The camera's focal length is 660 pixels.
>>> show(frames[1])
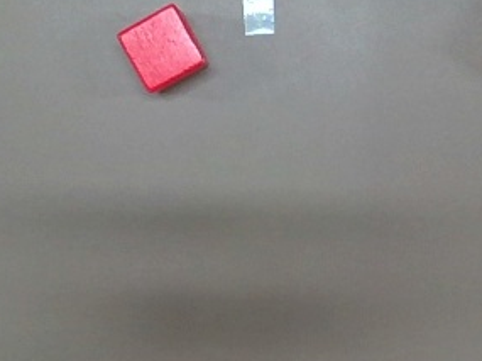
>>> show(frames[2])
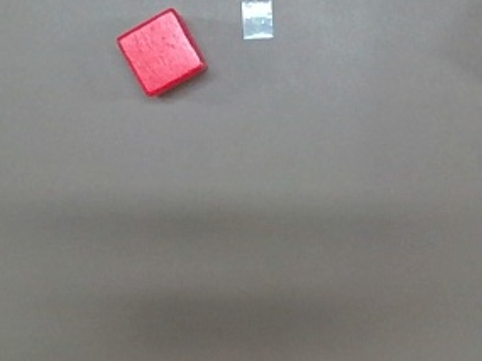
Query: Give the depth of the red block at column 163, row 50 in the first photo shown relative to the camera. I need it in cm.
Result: 48.4 cm
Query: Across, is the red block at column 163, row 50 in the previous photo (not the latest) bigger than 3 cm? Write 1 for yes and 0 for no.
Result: 1
